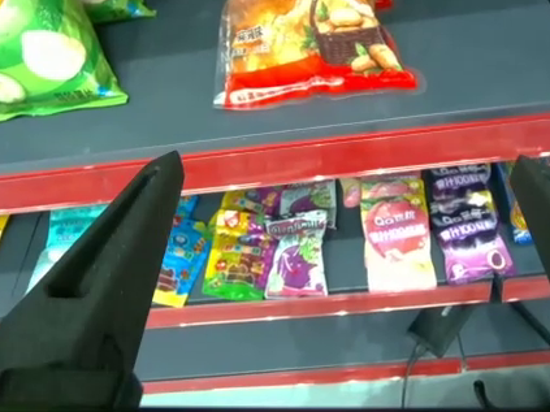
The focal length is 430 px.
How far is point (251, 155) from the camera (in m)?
0.37
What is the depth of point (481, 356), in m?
1.01
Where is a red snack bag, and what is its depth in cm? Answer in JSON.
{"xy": [306, 42], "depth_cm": 36.6}
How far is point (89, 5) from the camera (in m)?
0.47
